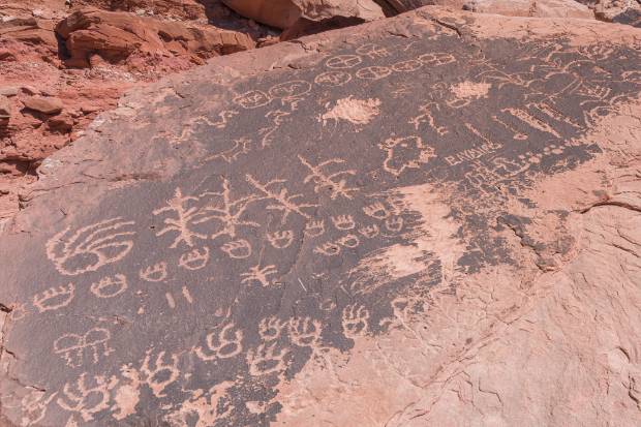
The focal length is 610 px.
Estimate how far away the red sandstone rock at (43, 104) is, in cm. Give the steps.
Edge pixels: (22, 103), (63, 106)
Real size ≈ 24.8 cm
Size in pixels = √((63 − 22)² + (106 − 103)²) = 41 px
Depth = focal length × real size / size in pixels = 610 × 24.8 / 41 = 369.0 cm
